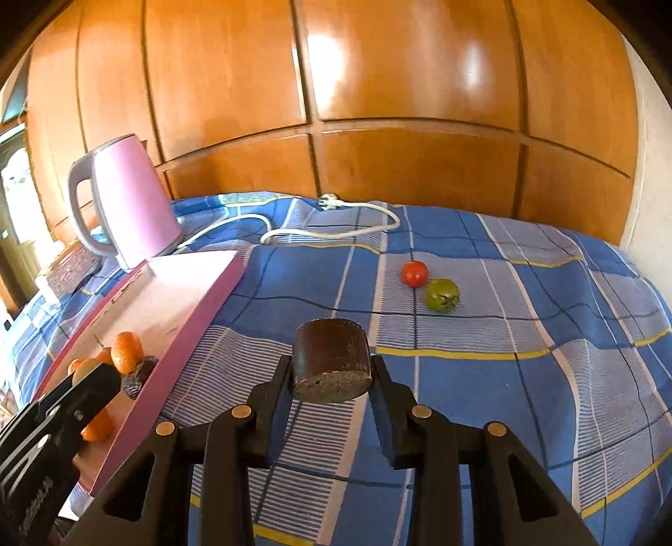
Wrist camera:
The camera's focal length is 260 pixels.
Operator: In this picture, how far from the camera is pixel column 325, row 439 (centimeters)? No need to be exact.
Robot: 15 centimeters
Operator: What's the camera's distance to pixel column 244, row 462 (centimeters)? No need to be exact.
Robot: 6 centimeters
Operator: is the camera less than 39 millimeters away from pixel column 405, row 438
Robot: No
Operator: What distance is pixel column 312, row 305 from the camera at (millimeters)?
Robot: 257 millimeters
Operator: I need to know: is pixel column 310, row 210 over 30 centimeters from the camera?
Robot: Yes
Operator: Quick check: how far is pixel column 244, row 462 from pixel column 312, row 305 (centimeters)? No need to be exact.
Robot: 20 centimeters
